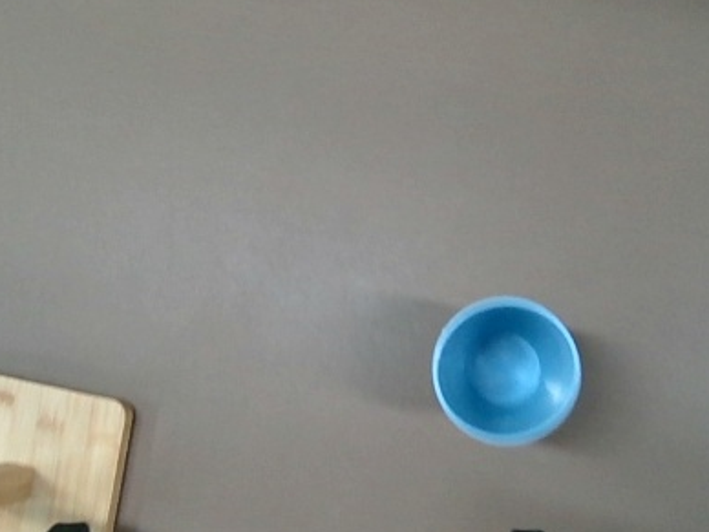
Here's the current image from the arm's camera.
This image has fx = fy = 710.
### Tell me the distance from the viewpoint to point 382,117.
527 millimeters

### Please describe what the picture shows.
The picture shows a plain grey-brown surface seen from above, with a round blue bowl or cup towards the right and part of a light wooden board in the lower left corner.

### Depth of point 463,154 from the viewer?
512 millimeters

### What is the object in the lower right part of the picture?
It is a round, empty blue vessel resembling a small bowl or cup.

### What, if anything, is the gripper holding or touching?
Nothing visible

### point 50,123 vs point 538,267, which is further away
point 50,123

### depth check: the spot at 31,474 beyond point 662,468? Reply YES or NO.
YES

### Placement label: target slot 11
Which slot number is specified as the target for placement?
The specified target is slot 11.

